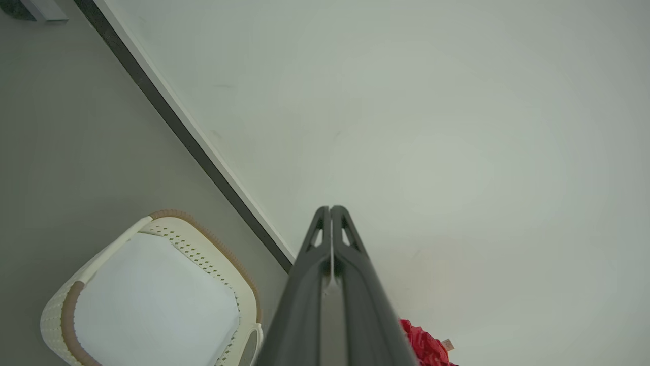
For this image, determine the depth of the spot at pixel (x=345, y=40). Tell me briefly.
47.5 centimeters, roughly.

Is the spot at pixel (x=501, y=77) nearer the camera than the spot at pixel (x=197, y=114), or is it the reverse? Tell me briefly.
The spot at pixel (x=501, y=77) sits closer.

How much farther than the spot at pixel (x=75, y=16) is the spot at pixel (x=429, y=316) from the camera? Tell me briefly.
Around 43.9 centimeters deeper.

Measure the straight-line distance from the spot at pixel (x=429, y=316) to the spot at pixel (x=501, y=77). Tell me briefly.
My estimate is 81.8 centimeters.

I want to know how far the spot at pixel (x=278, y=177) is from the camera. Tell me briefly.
Looks like 66.7 centimeters.

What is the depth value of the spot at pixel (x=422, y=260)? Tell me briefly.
The depth is 75.9 centimeters.

